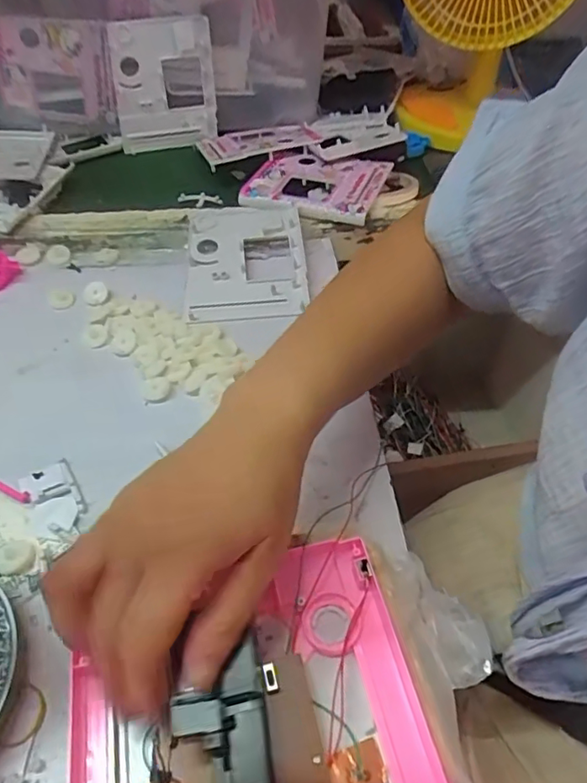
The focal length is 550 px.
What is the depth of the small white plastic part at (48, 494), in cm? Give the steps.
Opposite edges: (40, 470), (68, 537)
Real size ≈ 5.0 cm
Size in the image = √((68 − 40)² + (537 − 470)²) = 73 px
Distance from the camera = focal length × real size / size in the image = 550 × 5.0 / 73 = 37.7 cm
